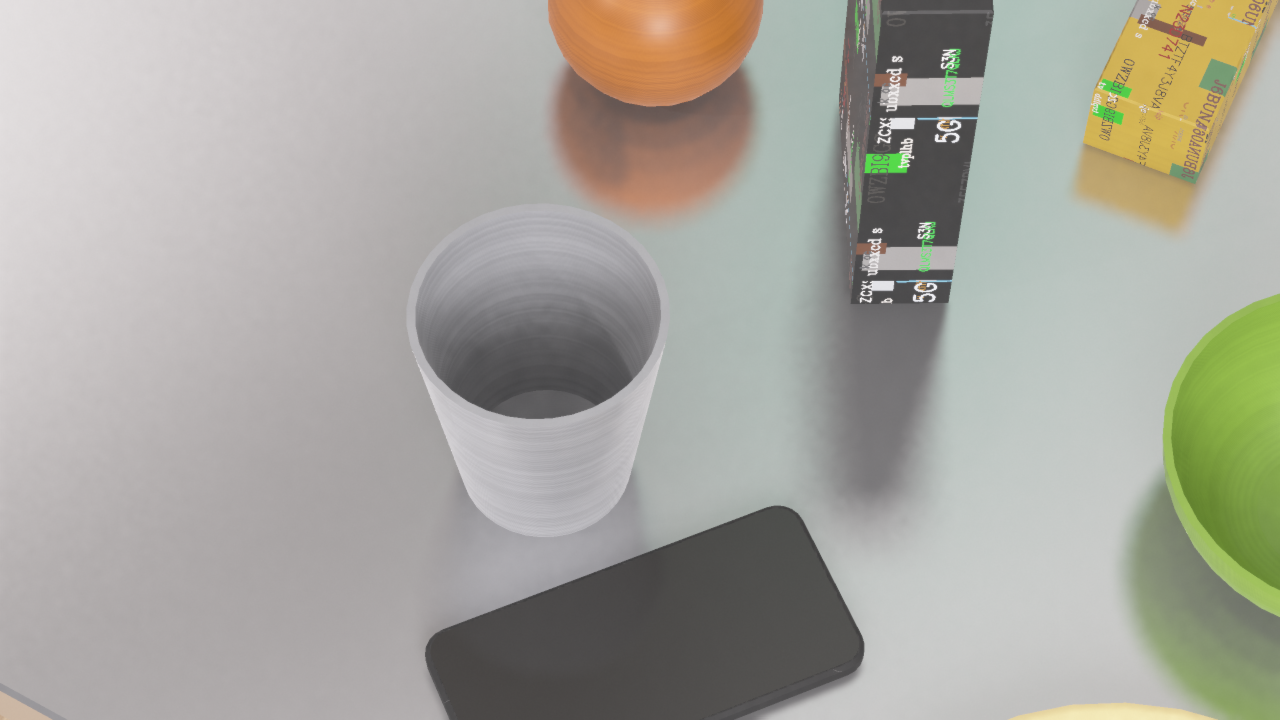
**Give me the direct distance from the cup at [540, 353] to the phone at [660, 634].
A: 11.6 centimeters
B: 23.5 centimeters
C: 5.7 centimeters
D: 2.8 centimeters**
A: 11.6 centimeters

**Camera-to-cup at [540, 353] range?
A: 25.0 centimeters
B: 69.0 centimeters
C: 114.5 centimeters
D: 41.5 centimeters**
C: 114.5 centimeters

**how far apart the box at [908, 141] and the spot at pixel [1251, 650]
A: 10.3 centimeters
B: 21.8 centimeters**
B: 21.8 centimeters

